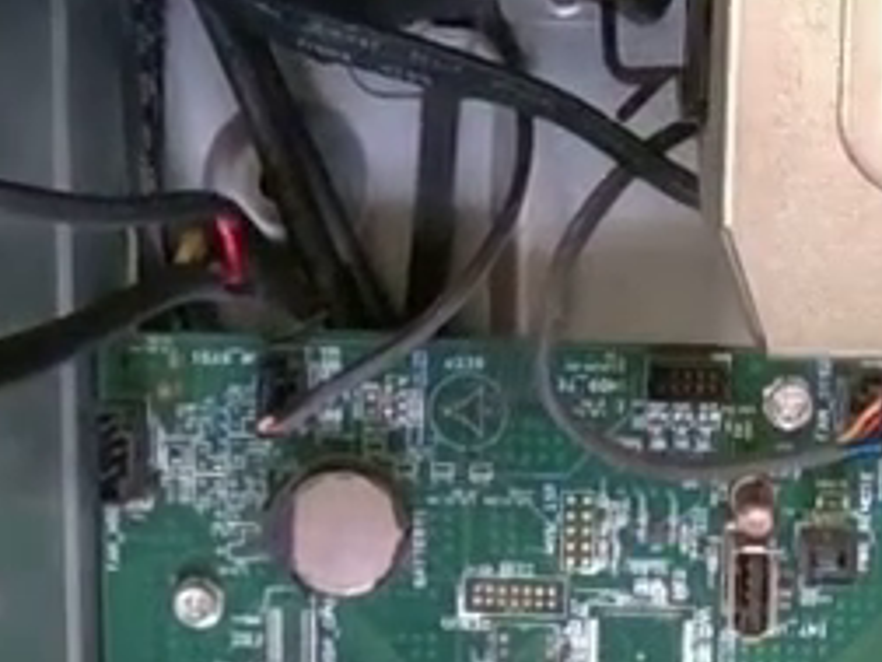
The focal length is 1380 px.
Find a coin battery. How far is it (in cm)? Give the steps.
Pixel: (348, 523)
Endpoints: (290, 574), (391, 472)
Size in pixels = sqrt((391 - 290)^2 + (574 - 472)^2) = 144 px
Real size ≈ 2.3 cm
Distance from the camera = focal length * real size / size in pixels = 1380 * 2.3 / 144 = 22.0 cm
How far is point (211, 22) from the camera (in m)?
0.211
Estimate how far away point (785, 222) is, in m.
0.131
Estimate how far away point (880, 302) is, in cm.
13.2
